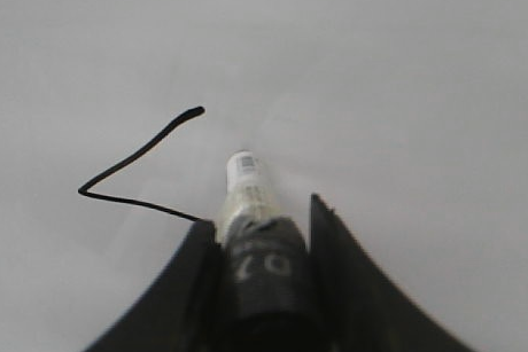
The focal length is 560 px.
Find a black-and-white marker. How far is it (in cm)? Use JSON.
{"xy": [259, 286], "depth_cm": 9.2}
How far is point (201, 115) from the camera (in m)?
0.234
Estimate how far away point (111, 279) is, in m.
0.282
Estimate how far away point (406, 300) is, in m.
0.082
